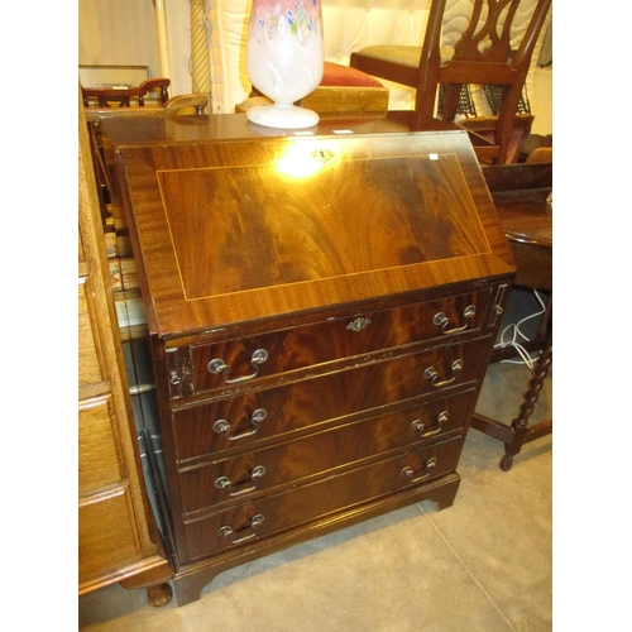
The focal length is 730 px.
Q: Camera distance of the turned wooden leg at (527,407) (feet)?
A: about 6.8 feet
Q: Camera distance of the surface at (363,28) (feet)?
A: about 9.2 feet
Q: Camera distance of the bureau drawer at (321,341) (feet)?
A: about 4.8 feet
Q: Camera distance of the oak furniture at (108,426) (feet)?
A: about 4.6 feet
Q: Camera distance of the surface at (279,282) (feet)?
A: about 4.6 feet
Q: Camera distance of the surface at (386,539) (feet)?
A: about 6.3 feet
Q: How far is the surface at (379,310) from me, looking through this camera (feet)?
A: about 4.9 feet
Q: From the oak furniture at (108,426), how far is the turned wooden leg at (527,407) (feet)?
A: about 4.0 feet
